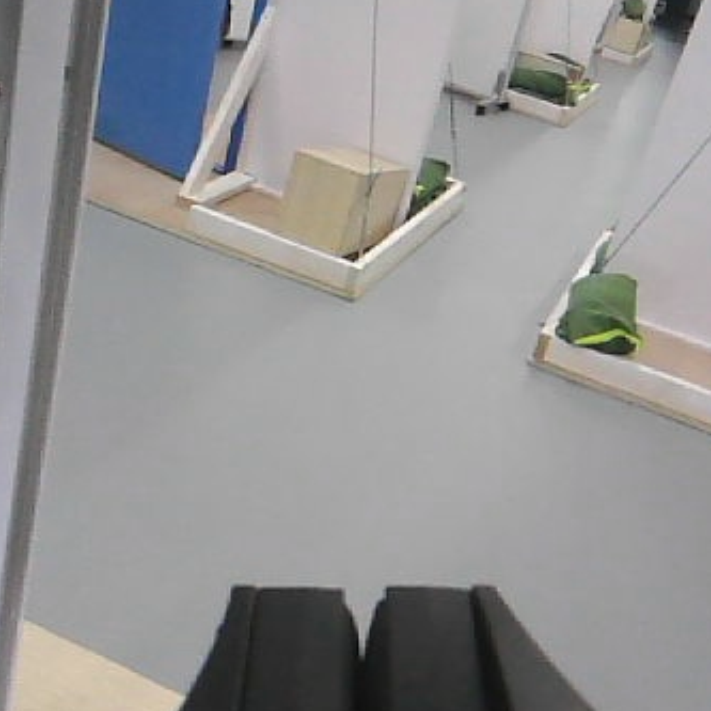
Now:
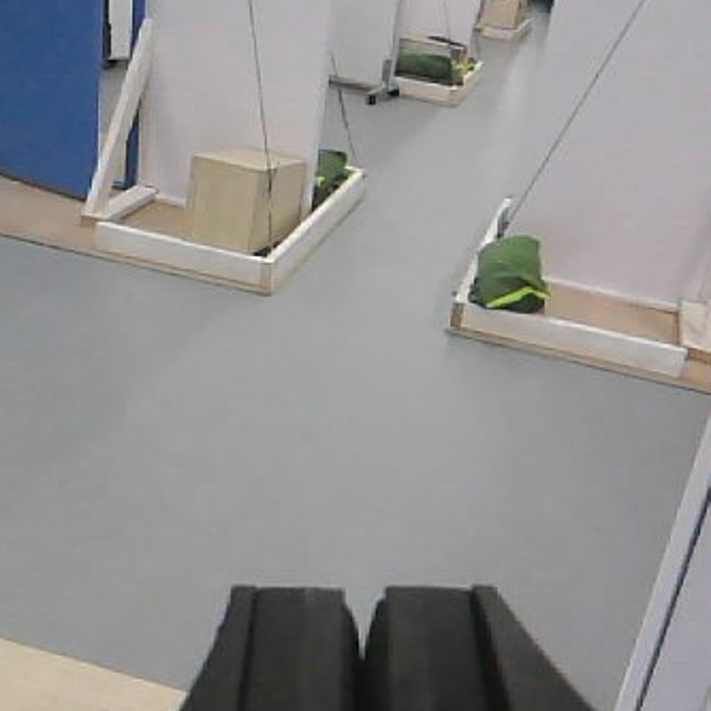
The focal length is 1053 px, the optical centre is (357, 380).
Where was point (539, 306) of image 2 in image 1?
[628, 350]
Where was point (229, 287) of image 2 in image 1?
[314, 287]
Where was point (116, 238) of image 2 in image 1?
[208, 223]
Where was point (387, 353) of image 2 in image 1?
[465, 377]
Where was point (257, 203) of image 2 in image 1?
[353, 206]
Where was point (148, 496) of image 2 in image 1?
[204, 495]
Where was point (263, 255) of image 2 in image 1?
[352, 259]
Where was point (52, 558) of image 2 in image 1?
[100, 547]
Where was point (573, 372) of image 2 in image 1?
[655, 423]
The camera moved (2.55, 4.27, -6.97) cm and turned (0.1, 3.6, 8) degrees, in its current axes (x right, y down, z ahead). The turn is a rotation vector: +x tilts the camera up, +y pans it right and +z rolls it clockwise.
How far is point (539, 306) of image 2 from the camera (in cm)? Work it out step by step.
In image 1: (628, 350)
Lens distortion: small
Without the rotation = (628, 350) rotated by (-0.1, -3.6, -8) degrees = (552, 320)
Disparity in y = 320 - 306 = 14 px
Pixels from centre = 320 - 380 = -60 px
Depth = (focal length * move down - pixels from centre * move ahead) / disparity = (1053 * 4.27 - (-60) * (-6.97)) / 14 = (4496.31 - 418.2) / 14 = 4078.11 / 14 = 291.3 cm
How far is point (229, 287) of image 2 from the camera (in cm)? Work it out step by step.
In image 1: (314, 287)
Lens distortion: small
Without the rotation = (314, 287) rotated by (-0.1, -3.6, -8) degrees = (235, 300)
Disparity in y = 300 - 287 = 13 px
Pixels from centre = 300 - 380 = -80 px
Depth = (focal length * move down - pixels from centre * move ahead) / disparity = (1053 * 4.27 - (-80) * (-6.97)) / 13 = (4496.31 - 557.6) / 13 = 3938.71 / 13 = 303.0 cm
